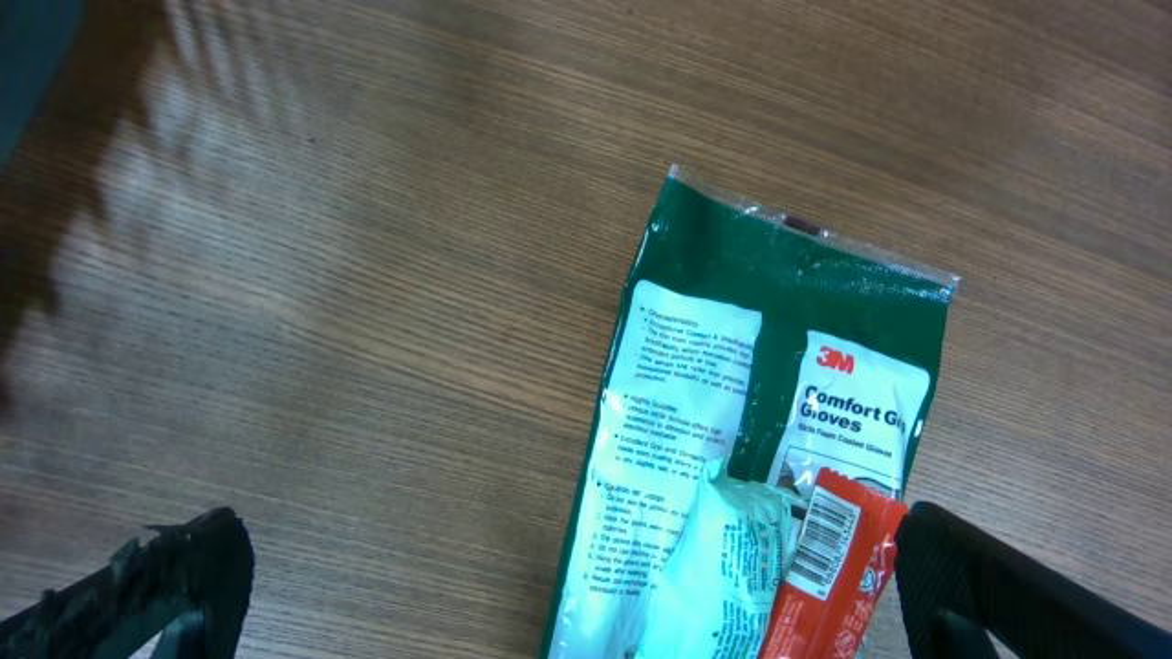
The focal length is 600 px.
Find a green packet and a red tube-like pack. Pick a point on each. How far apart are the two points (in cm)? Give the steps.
Green packet: at (771, 372), depth ≈ 23.0 cm
Red tube-like pack: at (845, 561), depth ≈ 18.8 cm
Gap across the image ≈ 5.8 cm
Depth gap = 23.0 - 18.8 = 4.2 cm
Straight-line distance = √(gap across the image² + depth gap²) = √(5.8² + 4.2²) = 7.2 cm
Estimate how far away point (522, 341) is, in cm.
23.1
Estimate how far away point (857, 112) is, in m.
0.27
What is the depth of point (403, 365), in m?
0.22
